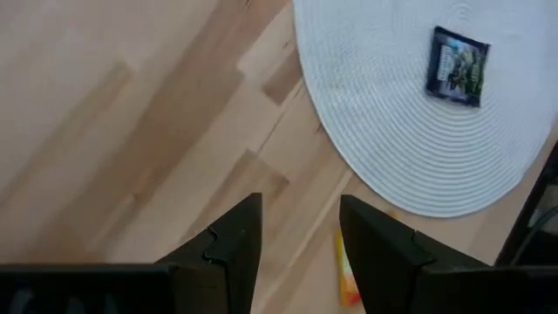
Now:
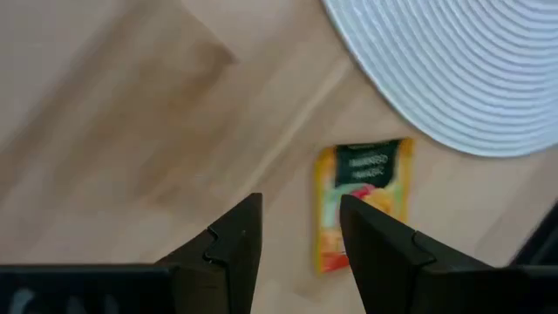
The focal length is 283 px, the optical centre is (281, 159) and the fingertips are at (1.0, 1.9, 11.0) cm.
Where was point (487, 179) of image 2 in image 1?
[449, 232]
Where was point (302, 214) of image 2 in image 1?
[330, 267]
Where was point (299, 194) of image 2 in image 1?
[327, 254]
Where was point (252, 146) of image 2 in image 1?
[299, 229]
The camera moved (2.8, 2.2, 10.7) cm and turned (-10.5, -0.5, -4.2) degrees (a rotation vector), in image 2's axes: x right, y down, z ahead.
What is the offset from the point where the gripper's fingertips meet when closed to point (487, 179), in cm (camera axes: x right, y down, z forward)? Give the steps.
Match in image 1: (449, 232)
Lens distortion: small
Without the rotation = (449, 232) rotated by (10.5, 0.5, 4.2) degrees = (443, 191)
Shift in x = 443 - 487 = -44 px
Pixels from centre = 443 - 281 = 162 px
Depth = (focal length × move right - pixels from centre × move ahead) / shift = (283 × 2.8 - 162 × 10.7) / (-44) = (792.4 - 1733.4) / (-44) = -941 / (-44) = 21.4 cm
Right of the camera ≈ 15.9 cm
Down from the camera ≈ 1.5 cm
Offset = (right, down, depth) - fingertips = (15.9, 1.5, 21.4) - (1.0, 1.9, 11.0) = (14.9, -0.4, 10.4) cm
Between the fingers? no
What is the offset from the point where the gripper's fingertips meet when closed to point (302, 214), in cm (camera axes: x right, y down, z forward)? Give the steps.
Match in image 1: (330, 267)
Lens distortion: small
Without the rotation = (330, 267) rotated by (10.5, 0.5, 4.2) degrees = (324, 214)
Shift in x = 324 - 302 = 22 px
Pixels from centre = 324 - 281 = 43 px
Depth = (focal length × move right - pixels from centre × move ahead) / shift = (283 × 2.8 - 43 × 10.7) / 22 = (792.4 - 460.1) / 22 = 332.3 / 22 = 15.1 cm
Right of the camera = (x - centre x) × depth / focal length = (302 - 281) × 15.1 / 283 = 1.1 cm
Down from the camera = (y - centre y) × depth / focal length = (214 - 159) × 15.1 / 283 = 2.9 cm
Offset = (right, down, depth) - fingertips = (1.1, 2.9, 15.1) - (1.0, 1.9, 11.0) = (0.1, 1.0, 4.1) cm
Between the fingers? no
